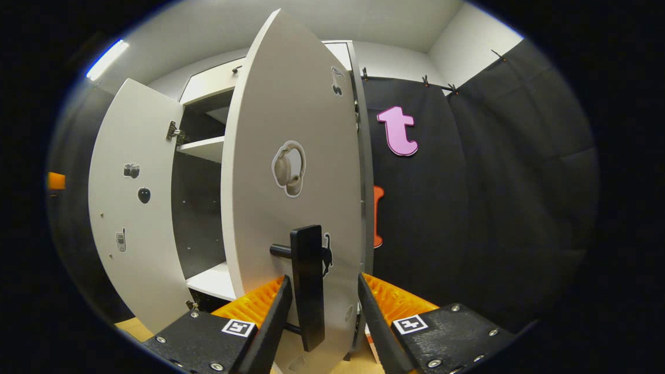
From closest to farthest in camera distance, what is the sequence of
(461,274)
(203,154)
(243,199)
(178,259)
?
(243,199) < (178,259) < (203,154) < (461,274)

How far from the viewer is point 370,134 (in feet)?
2.74

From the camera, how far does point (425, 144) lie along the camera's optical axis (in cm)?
84.0

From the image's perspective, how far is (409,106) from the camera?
870mm

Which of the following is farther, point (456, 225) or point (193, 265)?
point (456, 225)

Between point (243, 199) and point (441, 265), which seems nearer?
point (243, 199)

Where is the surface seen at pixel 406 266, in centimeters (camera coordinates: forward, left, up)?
(76.4, -35.9, -42.3)

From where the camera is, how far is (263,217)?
0.13 meters

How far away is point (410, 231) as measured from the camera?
0.78 metres

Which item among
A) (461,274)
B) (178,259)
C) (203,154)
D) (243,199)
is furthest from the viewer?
(461,274)

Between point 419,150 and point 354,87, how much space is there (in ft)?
2.04

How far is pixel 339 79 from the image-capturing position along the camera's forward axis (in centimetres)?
29.1

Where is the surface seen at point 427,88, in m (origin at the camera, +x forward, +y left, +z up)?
(0.910, -0.614, 0.704)

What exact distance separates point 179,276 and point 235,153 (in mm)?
539

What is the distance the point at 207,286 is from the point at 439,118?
52.99 inches

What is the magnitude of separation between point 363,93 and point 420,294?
102.0cm

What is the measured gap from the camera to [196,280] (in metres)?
0.40

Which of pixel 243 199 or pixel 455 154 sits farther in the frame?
pixel 455 154

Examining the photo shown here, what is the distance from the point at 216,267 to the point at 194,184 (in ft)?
1.18

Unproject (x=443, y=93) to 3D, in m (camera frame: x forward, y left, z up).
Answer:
(0.911, -0.736, 0.688)

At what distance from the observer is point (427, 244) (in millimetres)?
776

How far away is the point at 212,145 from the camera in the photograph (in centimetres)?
41.6

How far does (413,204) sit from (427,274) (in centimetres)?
42.6
